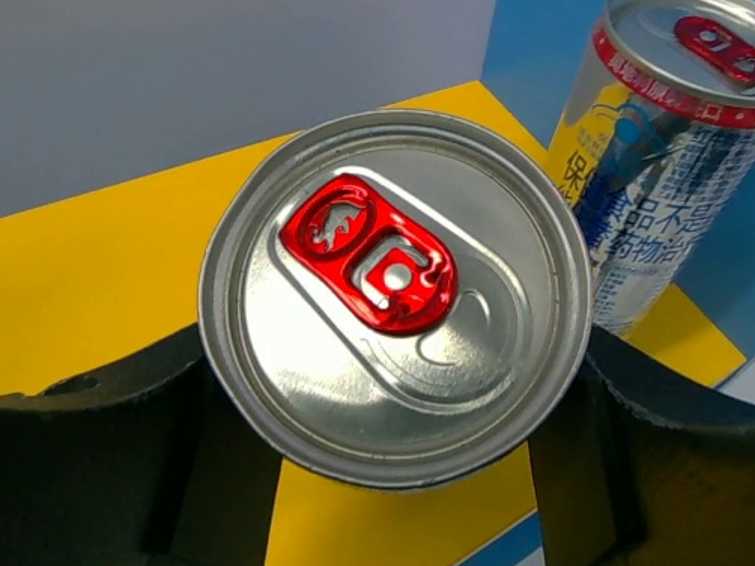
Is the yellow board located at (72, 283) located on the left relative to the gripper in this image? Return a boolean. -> true
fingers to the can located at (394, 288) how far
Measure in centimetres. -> The separation between the fingertips and the can located at (394, 288) measures 5.9 cm.
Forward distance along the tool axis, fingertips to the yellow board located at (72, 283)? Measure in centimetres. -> To be level with the yellow board located at (72, 283), the gripper must still advance 3.7 cm.
